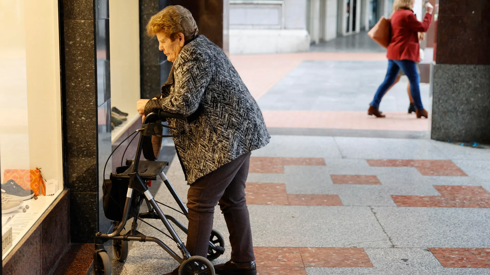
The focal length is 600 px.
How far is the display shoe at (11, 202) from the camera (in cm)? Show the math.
Edge pixels: (2, 191), (2, 213)
Physical size across the line of sight ≈ 13.1 cm
Apparent size = 213 − 191 = 22 px
Distance = focal length × physical size / apparent size = 600 × 13.1 / 22 = 357.3 cm
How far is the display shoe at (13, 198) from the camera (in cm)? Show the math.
Edge pixels: (1, 199), (22, 199)
Physical size across the line of sight ≈ 12.6 cm
Apparent size = 22 − 1 = 21 px
Distance = focal length × physical size / apparent size = 600 × 12.6 / 21 = 360.0 cm
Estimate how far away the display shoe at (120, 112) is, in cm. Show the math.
Edge pixels: (111, 108), (127, 115)
Physical size across the line of sight ≈ 17.2 cm
Apparent size = √((127 − 111)² + (115 − 108)²) = 17 px
Distance = focal length × physical size / apparent size = 600 × 17.2 / 17 = 607.1 cm
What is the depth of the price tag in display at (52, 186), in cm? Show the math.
Edge pixels: (51, 179), (51, 194)
Physical size across the line of sight ≈ 10.6 cm
Apparent size = 194 − 179 = 15 px
Distance = focal length × physical size / apparent size = 600 × 10.6 / 15 = 424.0 cm
